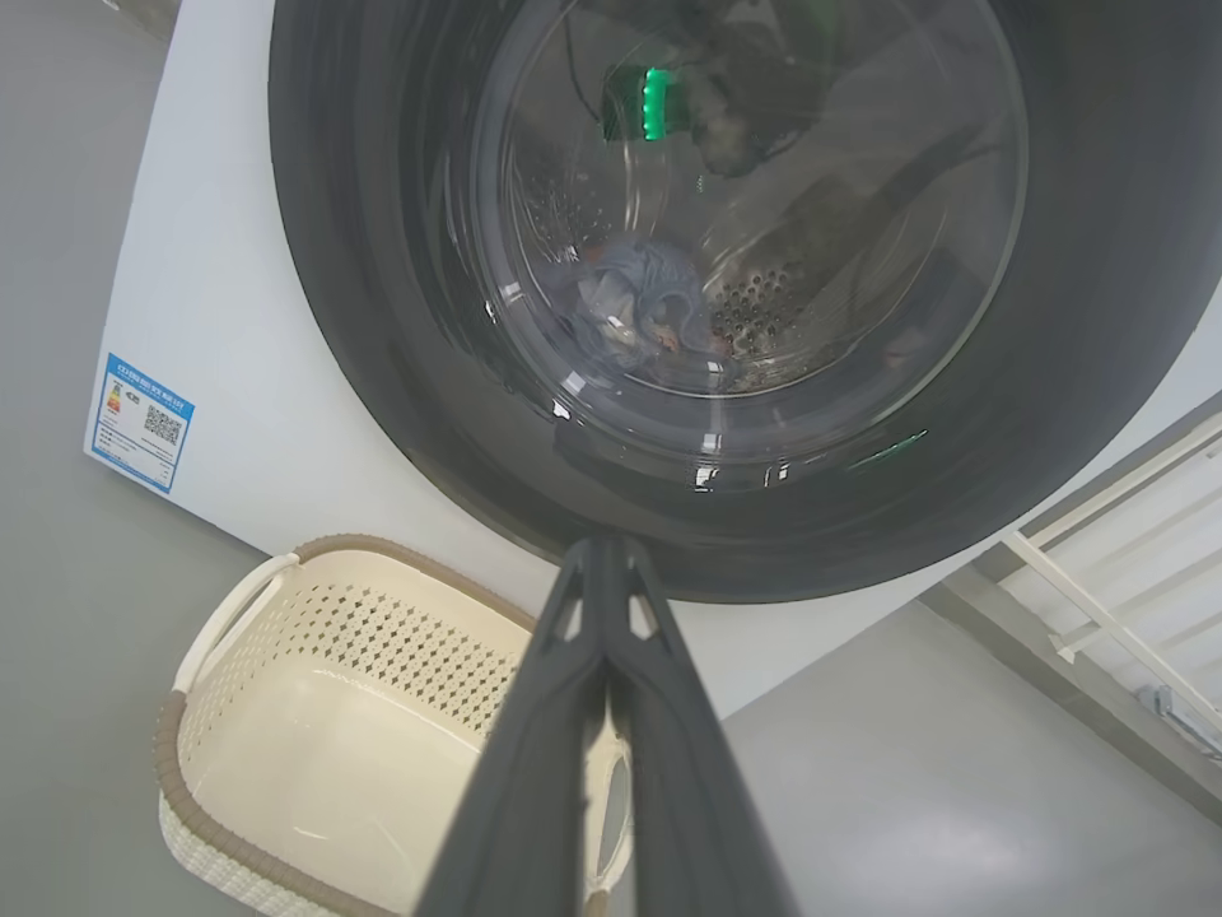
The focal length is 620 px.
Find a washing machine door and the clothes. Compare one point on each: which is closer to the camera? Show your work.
Washing machine door: pixel (1082, 381), depth ≈ 33.5 cm
Clothes: pixel (638, 296), depth ≈ 44.4 cm
Comparison: 33.5 < 44.4
Closer: washing machine door
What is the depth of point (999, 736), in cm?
131.1
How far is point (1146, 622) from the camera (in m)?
1.647
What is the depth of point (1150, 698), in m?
1.782
